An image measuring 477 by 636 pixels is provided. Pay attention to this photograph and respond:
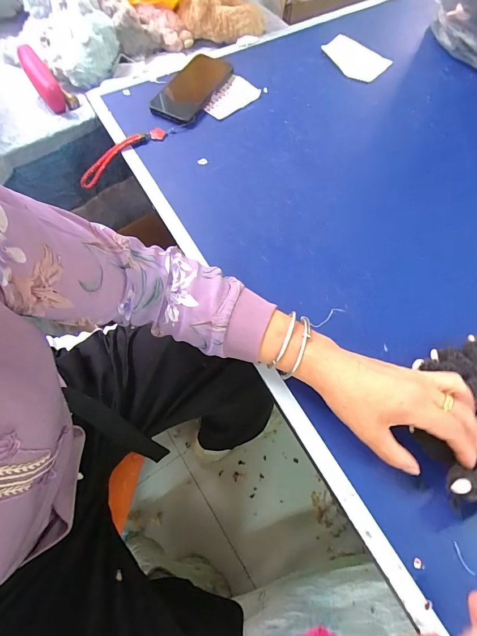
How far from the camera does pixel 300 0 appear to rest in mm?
1163

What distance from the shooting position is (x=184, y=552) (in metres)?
0.758

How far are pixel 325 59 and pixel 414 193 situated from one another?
33.2 centimetres

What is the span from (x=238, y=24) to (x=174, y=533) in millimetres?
1062

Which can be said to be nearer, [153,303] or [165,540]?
[153,303]

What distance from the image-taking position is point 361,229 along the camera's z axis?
0.479m

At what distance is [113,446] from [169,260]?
0.276 meters

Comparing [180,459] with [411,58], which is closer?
[411,58]

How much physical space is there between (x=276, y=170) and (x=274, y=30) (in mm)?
378

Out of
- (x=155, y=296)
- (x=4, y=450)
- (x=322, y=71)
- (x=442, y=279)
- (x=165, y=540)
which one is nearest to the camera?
(x=4, y=450)

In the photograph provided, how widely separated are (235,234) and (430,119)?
0.404 meters

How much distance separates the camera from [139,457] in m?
0.592

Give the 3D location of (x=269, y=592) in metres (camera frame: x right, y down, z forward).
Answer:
(0.059, 0.520, 0.638)

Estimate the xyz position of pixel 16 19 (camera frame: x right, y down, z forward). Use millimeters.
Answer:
(-426, -571, 643)

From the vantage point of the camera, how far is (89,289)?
0.306m

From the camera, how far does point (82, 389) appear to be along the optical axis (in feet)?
1.466

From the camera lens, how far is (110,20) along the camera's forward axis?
1.877 ft

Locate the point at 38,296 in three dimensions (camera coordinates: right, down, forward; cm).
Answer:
(-16.0, -1.7, 27.0)

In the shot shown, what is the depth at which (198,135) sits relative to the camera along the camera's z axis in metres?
0.537

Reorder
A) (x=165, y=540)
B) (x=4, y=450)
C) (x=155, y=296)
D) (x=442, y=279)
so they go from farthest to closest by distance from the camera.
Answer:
1. (x=165, y=540)
2. (x=442, y=279)
3. (x=155, y=296)
4. (x=4, y=450)

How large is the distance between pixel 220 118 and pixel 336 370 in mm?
464

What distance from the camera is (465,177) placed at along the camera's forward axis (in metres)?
0.519

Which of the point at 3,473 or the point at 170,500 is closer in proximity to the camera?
the point at 3,473
